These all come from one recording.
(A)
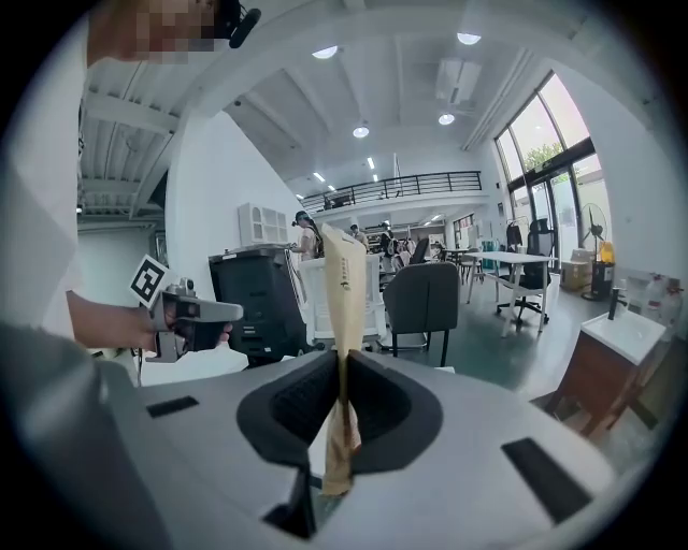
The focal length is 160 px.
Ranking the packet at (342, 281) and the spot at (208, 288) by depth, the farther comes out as the spot at (208, 288).
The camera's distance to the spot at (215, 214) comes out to 1.82 meters.
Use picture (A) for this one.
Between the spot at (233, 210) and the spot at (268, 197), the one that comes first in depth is the spot at (233, 210).
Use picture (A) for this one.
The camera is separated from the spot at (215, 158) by 1.69 meters.
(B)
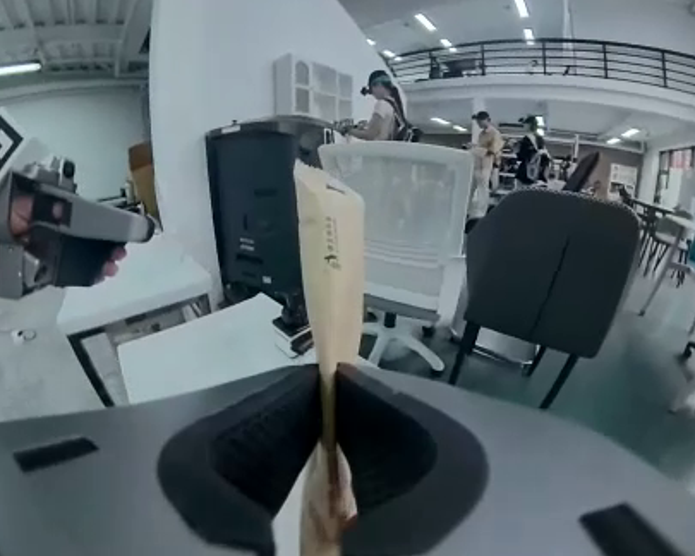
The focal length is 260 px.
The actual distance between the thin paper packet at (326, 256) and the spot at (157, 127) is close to 1.37 meters.
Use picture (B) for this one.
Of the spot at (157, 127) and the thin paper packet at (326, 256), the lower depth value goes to the thin paper packet at (326, 256).
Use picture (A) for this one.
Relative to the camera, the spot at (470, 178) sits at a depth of 4.22 meters.
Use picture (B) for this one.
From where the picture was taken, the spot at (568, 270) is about 0.48 meters away.
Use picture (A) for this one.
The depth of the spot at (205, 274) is 1.00 meters.
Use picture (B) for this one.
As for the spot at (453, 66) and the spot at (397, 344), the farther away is the spot at (453, 66).
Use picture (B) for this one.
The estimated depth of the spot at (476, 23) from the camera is 3.30 meters.
